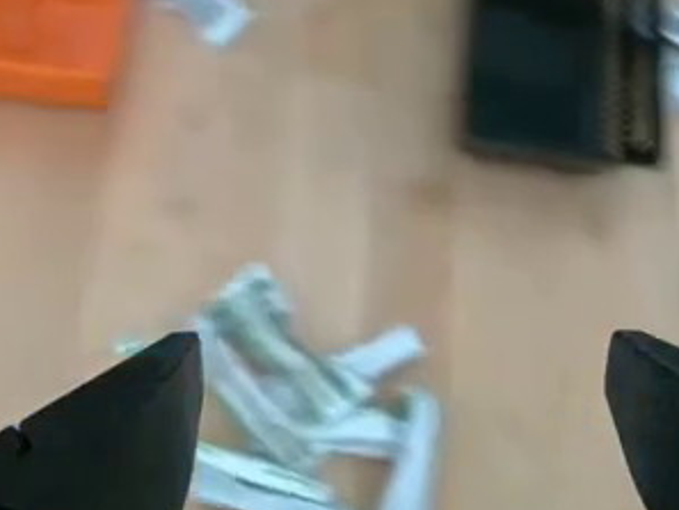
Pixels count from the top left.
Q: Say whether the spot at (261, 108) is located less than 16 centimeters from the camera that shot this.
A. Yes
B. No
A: B
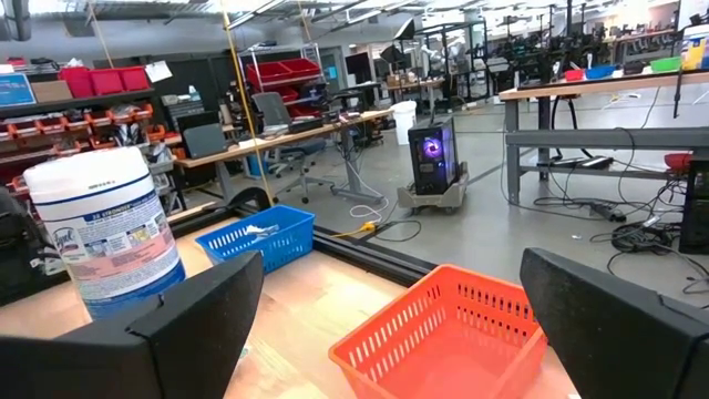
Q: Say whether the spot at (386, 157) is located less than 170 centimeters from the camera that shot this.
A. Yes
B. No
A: B
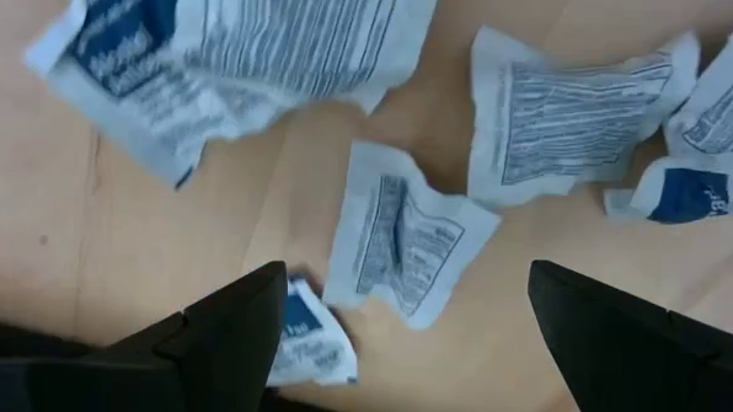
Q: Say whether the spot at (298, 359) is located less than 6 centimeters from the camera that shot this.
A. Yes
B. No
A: B
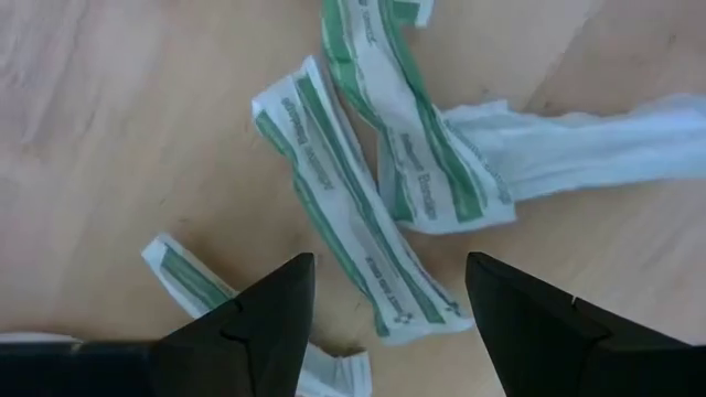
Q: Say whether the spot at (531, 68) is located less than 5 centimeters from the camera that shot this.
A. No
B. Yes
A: A
